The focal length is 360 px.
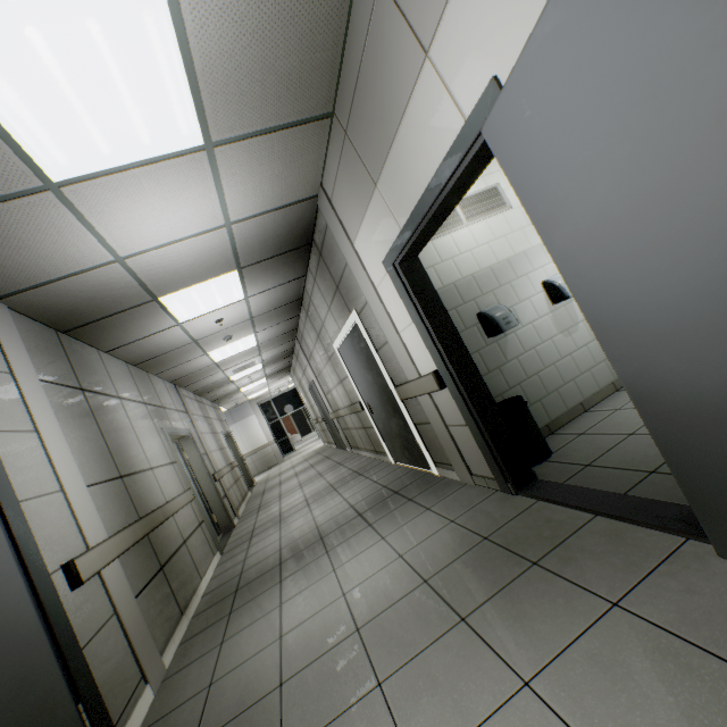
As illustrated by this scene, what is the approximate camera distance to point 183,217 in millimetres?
3121

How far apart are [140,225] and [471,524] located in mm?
3536

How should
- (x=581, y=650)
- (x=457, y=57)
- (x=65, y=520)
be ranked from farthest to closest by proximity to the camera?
(x=65, y=520), (x=457, y=57), (x=581, y=650)

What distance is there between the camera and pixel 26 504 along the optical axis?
2312 mm

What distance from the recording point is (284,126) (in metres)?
2.73

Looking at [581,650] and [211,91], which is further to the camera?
[211,91]

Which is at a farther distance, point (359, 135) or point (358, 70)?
point (359, 135)

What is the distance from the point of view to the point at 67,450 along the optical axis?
2.97 metres

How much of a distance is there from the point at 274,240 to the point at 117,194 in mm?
1805

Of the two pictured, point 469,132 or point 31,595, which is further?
point 31,595

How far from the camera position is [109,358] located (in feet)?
16.3

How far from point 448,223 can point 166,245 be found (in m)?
2.84

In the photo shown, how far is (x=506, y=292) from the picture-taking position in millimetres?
3959

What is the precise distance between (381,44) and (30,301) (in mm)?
3473

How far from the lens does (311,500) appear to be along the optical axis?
6.23m

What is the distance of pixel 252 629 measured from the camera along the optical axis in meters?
2.84

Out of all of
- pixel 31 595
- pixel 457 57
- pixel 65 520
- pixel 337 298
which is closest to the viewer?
pixel 457 57

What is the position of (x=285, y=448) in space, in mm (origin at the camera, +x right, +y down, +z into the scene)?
(-4355, 4736, 20344)

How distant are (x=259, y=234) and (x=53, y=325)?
2.28m

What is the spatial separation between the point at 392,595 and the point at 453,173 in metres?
2.58

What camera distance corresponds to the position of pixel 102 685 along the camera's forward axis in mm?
2225

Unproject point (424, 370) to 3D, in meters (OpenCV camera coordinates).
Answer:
(0.57, 0.07, 3.41)

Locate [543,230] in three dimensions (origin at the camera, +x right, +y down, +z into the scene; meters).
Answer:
(0.75, -0.56, 1.52)
